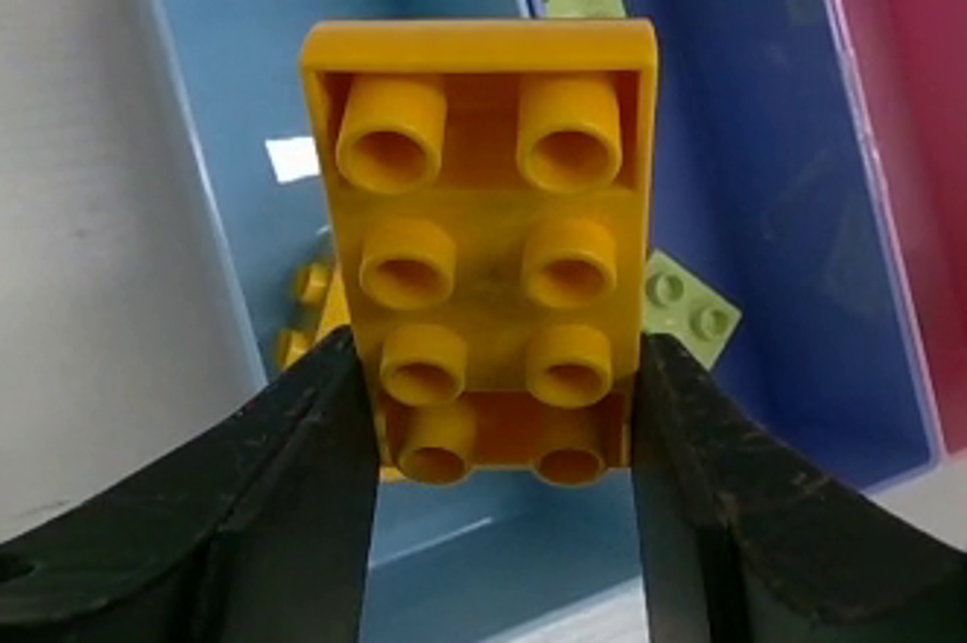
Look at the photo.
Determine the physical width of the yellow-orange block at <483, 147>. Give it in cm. About 3.2 cm
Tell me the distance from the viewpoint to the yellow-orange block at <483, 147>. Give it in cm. About 11.1 cm
